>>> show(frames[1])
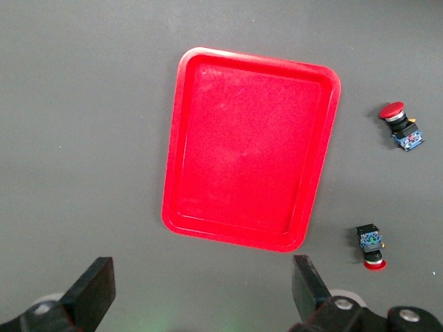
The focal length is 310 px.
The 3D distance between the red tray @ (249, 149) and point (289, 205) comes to 13.0 cm.
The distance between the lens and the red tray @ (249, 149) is 54.8 cm.
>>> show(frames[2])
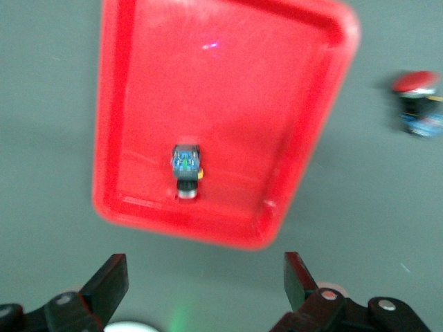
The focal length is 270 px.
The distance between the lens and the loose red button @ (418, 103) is 32.3 cm.
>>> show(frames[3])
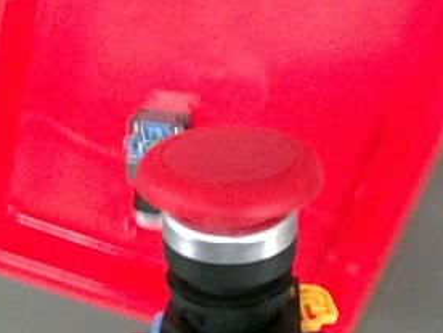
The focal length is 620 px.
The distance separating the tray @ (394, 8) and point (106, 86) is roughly 17.7 cm.
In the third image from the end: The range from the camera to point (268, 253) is 59.8 cm.
